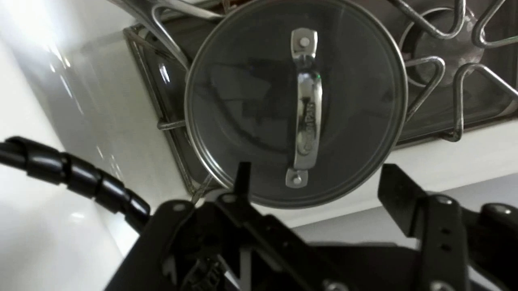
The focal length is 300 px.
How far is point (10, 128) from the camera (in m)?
0.202
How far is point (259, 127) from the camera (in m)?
0.239
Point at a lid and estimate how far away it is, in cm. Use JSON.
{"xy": [277, 91], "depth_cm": 23.0}
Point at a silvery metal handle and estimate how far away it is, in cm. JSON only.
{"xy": [304, 36], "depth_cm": 20.1}
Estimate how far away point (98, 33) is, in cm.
31.9
